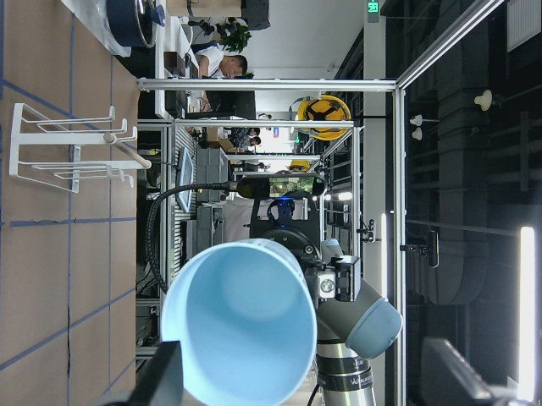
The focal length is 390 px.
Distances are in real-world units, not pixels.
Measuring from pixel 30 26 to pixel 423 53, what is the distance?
947 millimetres

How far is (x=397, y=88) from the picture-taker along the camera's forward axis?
4.405 feet

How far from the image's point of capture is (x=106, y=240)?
1.082 meters

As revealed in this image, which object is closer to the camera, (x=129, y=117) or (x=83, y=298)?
(x=83, y=298)

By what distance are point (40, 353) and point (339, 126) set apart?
1.578 m

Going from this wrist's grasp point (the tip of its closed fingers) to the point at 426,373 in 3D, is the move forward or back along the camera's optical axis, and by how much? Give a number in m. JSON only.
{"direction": "back", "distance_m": 0.029}

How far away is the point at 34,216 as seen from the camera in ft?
2.444

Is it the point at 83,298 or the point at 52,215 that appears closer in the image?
the point at 52,215

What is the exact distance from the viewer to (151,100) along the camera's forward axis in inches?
75.66

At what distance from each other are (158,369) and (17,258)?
0.714m

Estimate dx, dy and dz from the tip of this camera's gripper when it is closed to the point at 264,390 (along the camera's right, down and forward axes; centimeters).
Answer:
(-1.7, 3.2, 2.8)

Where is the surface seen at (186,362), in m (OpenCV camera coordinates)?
(-0.029, 0.053, 0.130)

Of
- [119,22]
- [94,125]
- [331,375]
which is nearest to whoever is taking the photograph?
[331,375]

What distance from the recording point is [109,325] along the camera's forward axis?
43.85 inches

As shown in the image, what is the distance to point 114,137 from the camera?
2.238 ft

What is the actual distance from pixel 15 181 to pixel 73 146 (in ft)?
0.754

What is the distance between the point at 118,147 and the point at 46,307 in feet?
1.205

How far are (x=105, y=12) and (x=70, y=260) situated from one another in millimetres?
681

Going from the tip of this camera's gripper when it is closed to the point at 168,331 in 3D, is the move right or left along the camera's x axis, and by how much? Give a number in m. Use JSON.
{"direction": "left", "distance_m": 0.061}

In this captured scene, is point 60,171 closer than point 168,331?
No

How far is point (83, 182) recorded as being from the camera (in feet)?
3.104

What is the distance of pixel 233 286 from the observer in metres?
0.245

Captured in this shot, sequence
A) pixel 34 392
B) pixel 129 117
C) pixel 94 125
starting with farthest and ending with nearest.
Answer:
pixel 129 117 > pixel 94 125 > pixel 34 392

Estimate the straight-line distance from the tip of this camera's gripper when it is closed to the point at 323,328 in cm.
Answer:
42.3

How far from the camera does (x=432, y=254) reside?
59.14 inches

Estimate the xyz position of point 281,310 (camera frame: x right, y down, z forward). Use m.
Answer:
(0.004, 0.067, 0.243)

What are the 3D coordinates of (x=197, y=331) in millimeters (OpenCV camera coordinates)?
(-42, 71, 214)
